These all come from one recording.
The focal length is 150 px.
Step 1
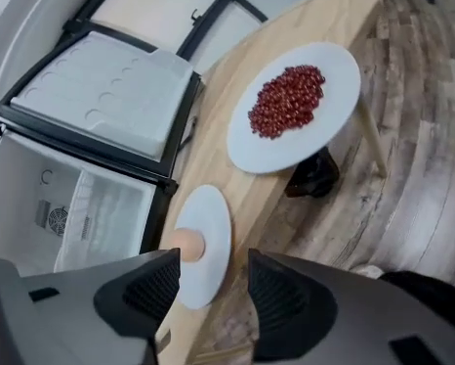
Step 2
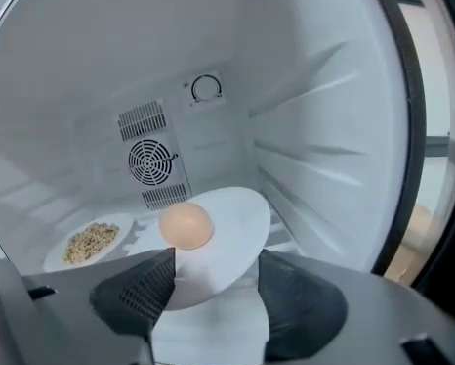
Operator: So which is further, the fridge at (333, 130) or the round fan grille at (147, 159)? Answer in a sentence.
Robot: Between the fridge at (333, 130) and the round fan grille at (147, 159), the greater distance from the camera belongs to the round fan grille.
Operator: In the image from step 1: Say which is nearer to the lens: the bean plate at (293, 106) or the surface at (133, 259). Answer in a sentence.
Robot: Of the bean plate at (293, 106) and the surface at (133, 259), the camera is closer to the surface at (133, 259).
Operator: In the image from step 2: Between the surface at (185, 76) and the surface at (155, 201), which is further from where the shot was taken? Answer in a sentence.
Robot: Of the pair the surface at (155, 201) and the surface at (185, 76), the one farther out is the surface at (155, 201).
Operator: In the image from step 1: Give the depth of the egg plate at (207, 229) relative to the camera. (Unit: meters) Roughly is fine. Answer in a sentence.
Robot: Seen from the camera, the egg plate at (207, 229) lies at a depth of 0.17 m.
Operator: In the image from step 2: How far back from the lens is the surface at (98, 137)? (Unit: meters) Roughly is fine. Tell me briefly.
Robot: The surface at (98, 137) is at a depth of 0.21 m.
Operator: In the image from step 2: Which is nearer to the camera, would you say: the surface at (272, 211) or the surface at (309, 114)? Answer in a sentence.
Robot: Of the surface at (272, 211) and the surface at (309, 114), the shallower in depth is the surface at (309, 114).
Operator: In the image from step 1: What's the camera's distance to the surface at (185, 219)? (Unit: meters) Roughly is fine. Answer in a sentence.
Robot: Measured from the camera, the surface at (185, 219) is 0.22 m away.
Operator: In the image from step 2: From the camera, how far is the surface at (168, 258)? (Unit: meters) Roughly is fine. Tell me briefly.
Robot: The surface at (168, 258) sits 0.09 m from the camera.
